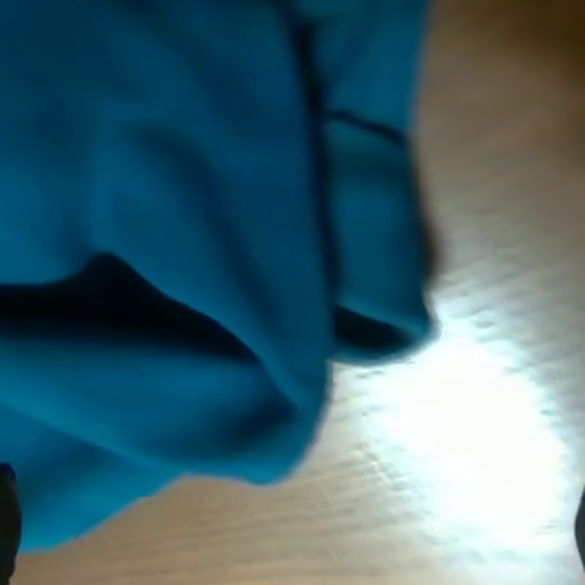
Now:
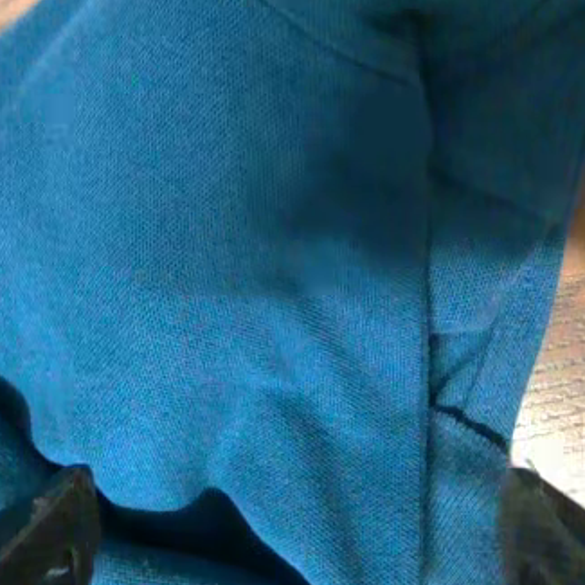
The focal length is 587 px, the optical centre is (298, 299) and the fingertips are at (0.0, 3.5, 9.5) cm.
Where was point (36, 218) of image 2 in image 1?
out of view
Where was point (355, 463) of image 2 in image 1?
[242, 187]
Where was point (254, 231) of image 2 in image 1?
out of view
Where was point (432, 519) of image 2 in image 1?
[337, 231]
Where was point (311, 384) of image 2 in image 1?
[184, 108]
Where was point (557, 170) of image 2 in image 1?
out of view
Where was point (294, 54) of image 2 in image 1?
out of view
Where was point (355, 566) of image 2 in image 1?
[258, 291]
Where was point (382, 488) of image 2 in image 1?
[274, 208]
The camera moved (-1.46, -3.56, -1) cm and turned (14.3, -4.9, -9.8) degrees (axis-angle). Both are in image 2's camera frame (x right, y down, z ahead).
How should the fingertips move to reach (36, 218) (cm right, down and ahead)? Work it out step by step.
In image 1: out of view, so can't triangulate
Estimated depth ≈ 15.4 cm
Right of the camera = (x − centre x) × depth / focal length = (36 − 298) × 15.4 / 587 = -6.9 cm
Down from the camera = (y − centre y) × depth / focal length = (218 − 299) × 15.4 / 587 = -2.1 cm
Offset = (right, down, depth) − fingertips = (-6.9, -2.1, 15.4) − (0.0, 3.5, 9.5) = (-6.9, -5.6, 5.9) cm
Between the fingers? no
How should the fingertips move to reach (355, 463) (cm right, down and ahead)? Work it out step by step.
In image 1: (242, 187)
Lens distortion: small
Corrected for the turn = (242, 187) rotated by (-14.3, 4.9, 9.8) degrees = (300, 331)
Parallax in y = 331 − 463 = -132 px
Pixels from centre = 331 − 299 = 32 px
Depth = (focal length × move down − pixels from centre × move ahead) / parallax = (587 × (-3.56) − 32 × (-1)) / (-132) = (-2089.72 − (-32)) / (-132) = -2057.72 / (-132) = 15.6 cm
Right of the camera = (x − centre x) × depth / focal length = (355 − 298) × 15.6 / 587 = 1.5 cm
Down from the camera = (y − centre y) × depth / focal length = (463 − 299) × 15.6 / 587 = 4.4 cm
Offset = (right, down, depth) − fingertips = (1.5, 4.4, 15.6) − (0.0, 3.5, 9.5) = (1.5, 0.9, 6.1) cm
Between the fingers? no
